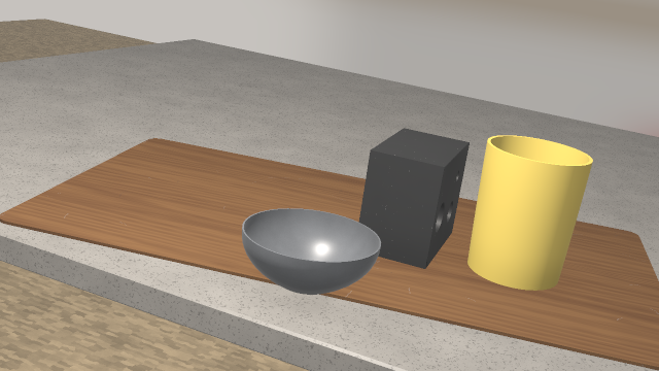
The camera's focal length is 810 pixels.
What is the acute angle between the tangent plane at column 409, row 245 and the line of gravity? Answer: about 0 deg
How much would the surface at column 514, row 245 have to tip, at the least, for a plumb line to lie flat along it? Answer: about 2 deg
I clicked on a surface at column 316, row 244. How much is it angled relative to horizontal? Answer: about 47 deg
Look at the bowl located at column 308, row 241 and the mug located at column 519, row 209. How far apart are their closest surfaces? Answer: about 11.3cm
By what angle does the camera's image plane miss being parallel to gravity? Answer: about 18 deg
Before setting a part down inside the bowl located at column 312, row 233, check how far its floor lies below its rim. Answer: about 4.2cm
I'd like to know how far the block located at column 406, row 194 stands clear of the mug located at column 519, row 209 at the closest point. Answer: about 2.6cm
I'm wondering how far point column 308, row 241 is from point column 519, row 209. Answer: about 19.0cm
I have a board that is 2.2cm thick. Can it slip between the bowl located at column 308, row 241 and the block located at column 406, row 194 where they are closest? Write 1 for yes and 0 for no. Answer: 1
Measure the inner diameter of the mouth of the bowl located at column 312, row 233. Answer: about 11.4cm
